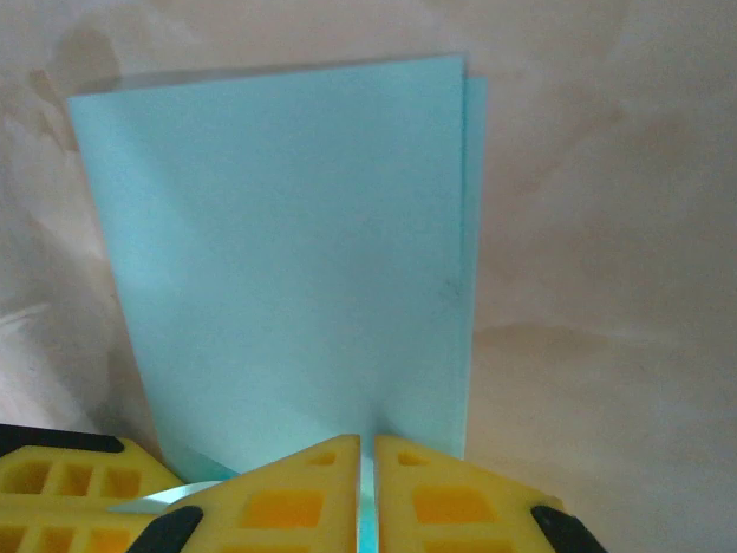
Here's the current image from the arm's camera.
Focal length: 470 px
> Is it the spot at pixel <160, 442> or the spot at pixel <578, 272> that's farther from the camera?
The spot at pixel <160, 442> is the more distant one.
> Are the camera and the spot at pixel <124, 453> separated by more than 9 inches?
No.
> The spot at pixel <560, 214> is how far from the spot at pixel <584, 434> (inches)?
1.4 inches
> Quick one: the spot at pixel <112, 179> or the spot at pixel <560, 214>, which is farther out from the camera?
The farther one is the spot at pixel <112, 179>.
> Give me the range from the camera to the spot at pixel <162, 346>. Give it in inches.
Looks like 5.0 inches.
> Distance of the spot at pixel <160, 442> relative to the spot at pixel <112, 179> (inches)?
Close to 3.3 inches.
